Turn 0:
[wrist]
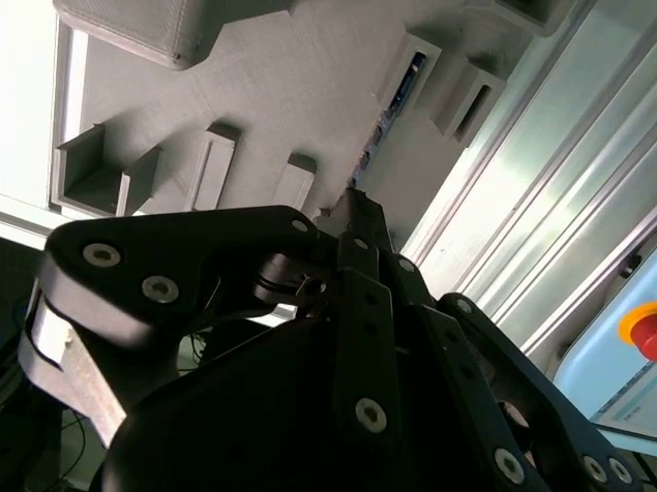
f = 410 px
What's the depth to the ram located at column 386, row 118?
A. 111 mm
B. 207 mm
B
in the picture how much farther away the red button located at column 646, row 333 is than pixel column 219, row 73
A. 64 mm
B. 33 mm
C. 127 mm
B
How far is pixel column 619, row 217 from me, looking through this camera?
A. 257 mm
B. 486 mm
A
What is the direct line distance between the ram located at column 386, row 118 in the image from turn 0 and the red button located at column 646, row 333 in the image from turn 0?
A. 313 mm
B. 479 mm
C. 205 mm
C
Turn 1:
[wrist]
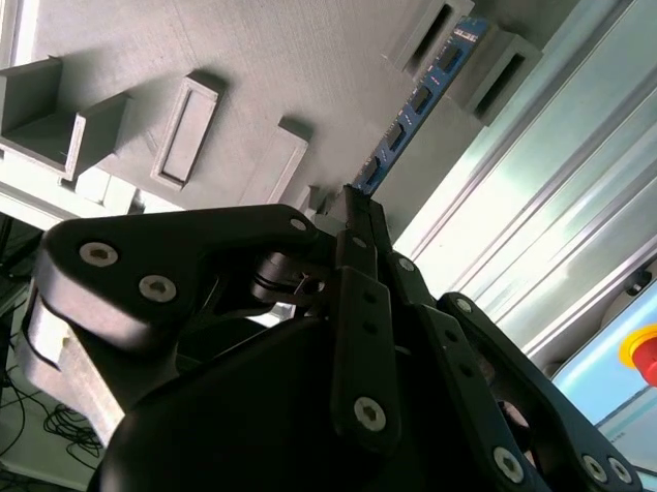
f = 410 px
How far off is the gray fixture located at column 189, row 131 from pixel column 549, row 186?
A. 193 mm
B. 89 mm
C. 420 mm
A
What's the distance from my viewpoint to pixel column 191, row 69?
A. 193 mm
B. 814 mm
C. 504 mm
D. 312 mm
A
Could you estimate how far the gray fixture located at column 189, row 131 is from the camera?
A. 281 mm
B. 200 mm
B
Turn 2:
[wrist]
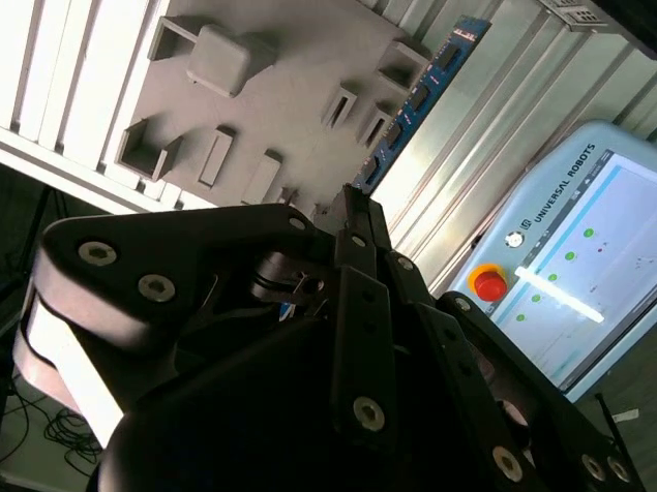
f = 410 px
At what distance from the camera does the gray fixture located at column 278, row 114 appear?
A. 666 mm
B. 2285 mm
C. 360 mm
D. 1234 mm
C
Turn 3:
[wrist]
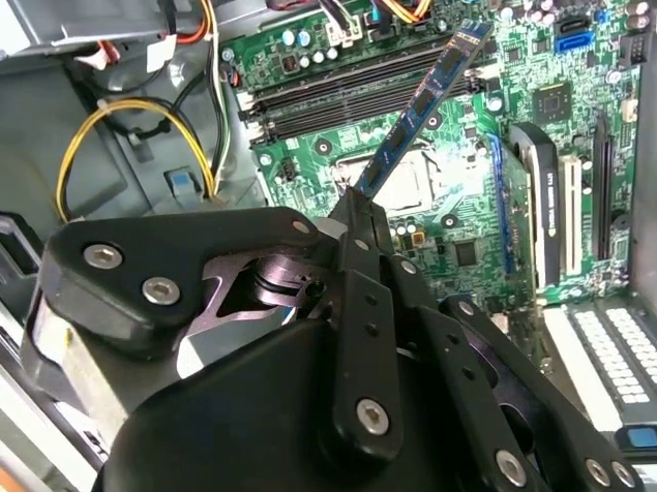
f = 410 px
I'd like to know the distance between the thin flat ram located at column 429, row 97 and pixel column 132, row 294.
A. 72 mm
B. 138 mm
B
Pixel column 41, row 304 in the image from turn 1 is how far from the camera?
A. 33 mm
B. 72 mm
B
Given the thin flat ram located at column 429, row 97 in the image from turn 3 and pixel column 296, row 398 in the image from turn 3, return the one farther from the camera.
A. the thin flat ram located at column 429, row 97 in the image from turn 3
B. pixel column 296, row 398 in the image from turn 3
A
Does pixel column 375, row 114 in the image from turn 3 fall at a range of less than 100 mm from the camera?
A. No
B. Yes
A
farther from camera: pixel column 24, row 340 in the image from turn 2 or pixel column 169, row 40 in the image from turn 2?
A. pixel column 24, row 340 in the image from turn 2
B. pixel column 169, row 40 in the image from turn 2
B
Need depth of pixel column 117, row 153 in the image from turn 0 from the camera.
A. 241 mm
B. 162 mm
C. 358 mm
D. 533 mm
A
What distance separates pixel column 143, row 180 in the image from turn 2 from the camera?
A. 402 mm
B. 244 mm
A
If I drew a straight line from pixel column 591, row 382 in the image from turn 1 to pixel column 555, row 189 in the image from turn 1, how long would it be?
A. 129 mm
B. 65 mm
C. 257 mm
A
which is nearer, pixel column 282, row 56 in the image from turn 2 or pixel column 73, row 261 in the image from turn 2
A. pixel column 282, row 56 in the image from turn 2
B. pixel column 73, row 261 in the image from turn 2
B
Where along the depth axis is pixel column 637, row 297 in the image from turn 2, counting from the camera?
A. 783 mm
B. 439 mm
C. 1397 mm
B
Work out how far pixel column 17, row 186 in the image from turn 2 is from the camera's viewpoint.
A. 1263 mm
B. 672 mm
A
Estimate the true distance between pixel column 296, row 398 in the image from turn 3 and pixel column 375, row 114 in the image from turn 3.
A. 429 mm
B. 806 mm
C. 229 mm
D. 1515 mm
C
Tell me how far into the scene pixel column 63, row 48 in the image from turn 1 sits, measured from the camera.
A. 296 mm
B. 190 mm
B
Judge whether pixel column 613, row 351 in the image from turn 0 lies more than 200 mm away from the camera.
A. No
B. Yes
B
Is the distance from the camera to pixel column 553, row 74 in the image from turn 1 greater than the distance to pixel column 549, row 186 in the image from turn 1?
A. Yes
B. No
B
